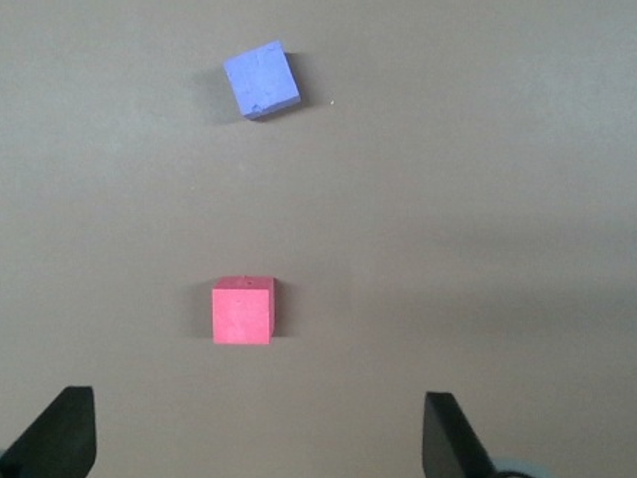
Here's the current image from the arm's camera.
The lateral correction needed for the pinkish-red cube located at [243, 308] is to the left.
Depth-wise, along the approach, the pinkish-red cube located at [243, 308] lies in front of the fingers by 412 mm.
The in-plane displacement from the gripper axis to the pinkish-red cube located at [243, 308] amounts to 44 mm to the left and 75 mm down.
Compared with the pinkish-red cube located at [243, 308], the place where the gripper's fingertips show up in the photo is lower.
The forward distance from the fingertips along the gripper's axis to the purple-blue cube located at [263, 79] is 409 mm.
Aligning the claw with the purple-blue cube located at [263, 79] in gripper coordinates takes 22 mm to the left and 159 mm up.
